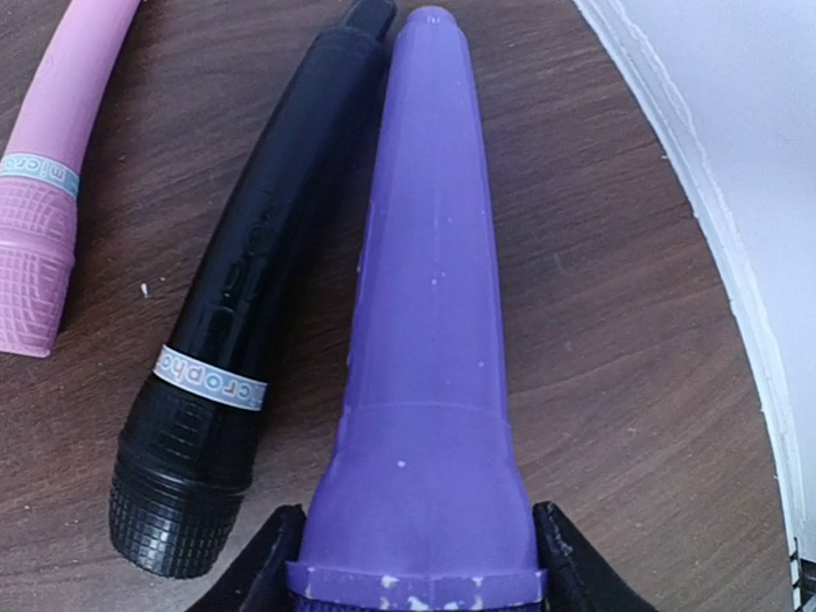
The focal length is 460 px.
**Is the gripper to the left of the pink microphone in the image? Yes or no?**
no

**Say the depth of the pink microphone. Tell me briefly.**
116 mm, roughly.

